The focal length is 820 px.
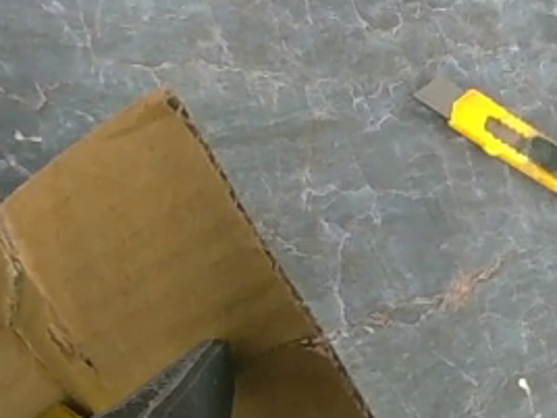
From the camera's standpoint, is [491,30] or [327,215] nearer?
[327,215]

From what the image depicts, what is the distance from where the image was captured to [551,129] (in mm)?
406

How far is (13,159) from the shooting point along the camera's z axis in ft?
1.026

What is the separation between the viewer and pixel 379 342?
1.144 ft

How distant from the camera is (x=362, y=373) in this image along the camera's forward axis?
1.126ft

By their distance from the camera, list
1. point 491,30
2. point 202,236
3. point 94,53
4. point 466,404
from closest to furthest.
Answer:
point 202,236 < point 94,53 < point 466,404 < point 491,30

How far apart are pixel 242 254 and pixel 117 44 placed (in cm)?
19.7

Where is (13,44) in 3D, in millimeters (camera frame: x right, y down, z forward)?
(-96, -60, 321)

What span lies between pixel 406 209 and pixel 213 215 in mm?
214

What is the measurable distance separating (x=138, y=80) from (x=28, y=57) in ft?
0.131

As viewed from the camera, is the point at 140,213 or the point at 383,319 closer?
the point at 140,213

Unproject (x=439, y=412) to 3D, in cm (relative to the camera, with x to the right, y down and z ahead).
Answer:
(7.2, 9.1, 35.2)

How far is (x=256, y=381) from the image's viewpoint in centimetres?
16.0

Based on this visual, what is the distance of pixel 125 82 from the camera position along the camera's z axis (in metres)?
0.333

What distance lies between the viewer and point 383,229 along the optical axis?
0.360 meters

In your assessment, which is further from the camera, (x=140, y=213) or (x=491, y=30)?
(x=491, y=30)

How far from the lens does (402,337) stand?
13.89 inches

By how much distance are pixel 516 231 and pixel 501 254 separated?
15mm

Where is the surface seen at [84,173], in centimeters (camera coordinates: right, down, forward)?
(-3.9, -0.7, 17.4)

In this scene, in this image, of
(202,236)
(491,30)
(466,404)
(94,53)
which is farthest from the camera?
(491,30)

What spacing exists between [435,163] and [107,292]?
0.772ft

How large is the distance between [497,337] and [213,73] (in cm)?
17.5

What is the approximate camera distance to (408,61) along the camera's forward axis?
0.382 metres
